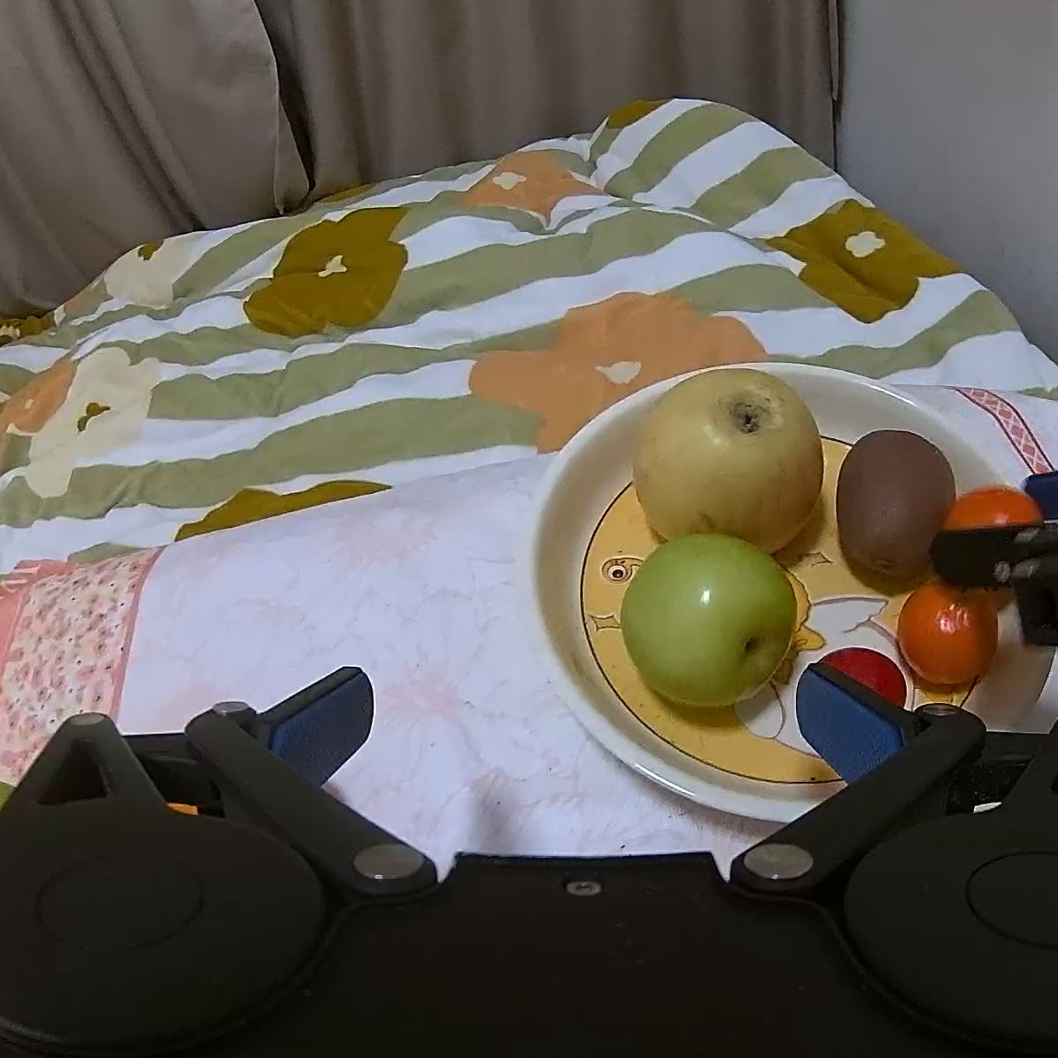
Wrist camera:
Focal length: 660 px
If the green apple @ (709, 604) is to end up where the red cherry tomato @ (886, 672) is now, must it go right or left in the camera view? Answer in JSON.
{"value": "right"}

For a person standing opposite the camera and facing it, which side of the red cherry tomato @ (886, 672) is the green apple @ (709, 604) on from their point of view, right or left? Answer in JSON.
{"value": "right"}

